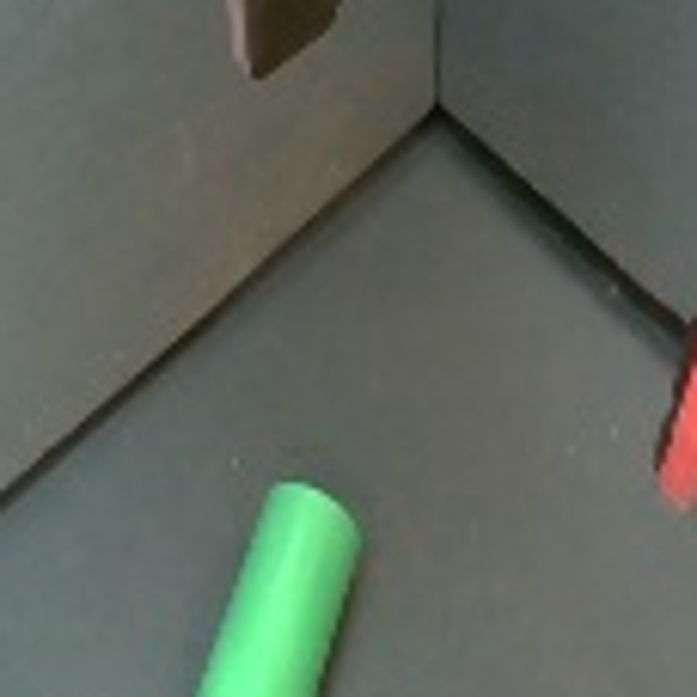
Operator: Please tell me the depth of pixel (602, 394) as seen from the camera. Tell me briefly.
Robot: Maybe 13.5 in.
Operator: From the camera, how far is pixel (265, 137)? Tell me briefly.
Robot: 14.6 in or so.
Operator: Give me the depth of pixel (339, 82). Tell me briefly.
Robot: 15.2 in.
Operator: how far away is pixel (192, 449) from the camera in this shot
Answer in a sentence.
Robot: It's about 13.5 in away.
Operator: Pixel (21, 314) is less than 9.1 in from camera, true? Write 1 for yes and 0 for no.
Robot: 0
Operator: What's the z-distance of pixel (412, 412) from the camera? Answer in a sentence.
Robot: Pixel (412, 412) sits about 13.6 in away.
